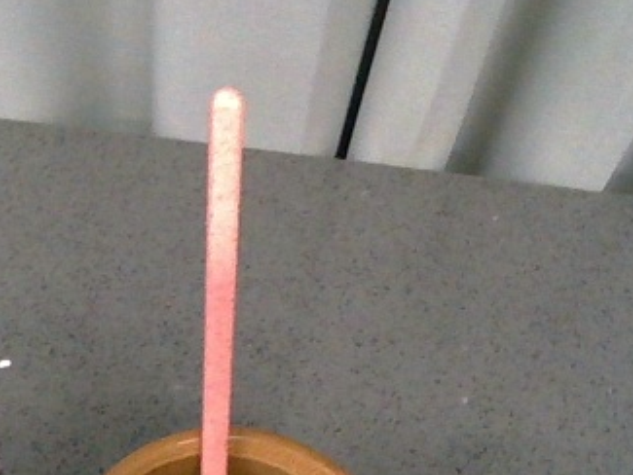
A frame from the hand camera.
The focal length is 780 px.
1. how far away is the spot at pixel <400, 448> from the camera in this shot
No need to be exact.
It's roughly 0.35 metres from the lens.
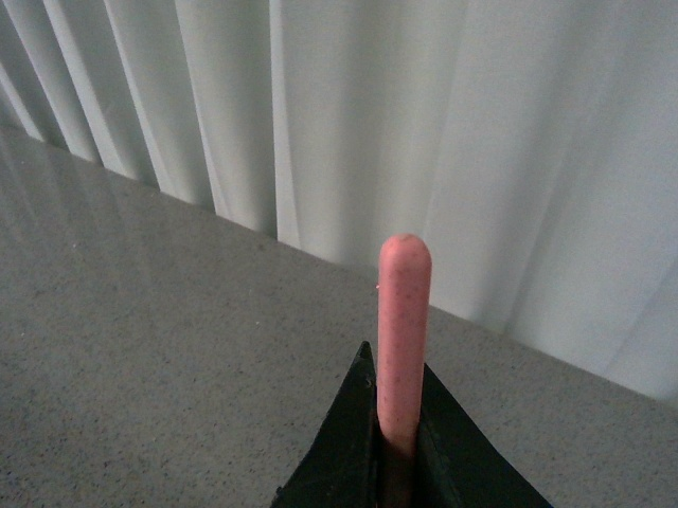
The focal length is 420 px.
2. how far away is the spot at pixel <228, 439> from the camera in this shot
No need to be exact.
It's roughly 0.37 metres from the lens.
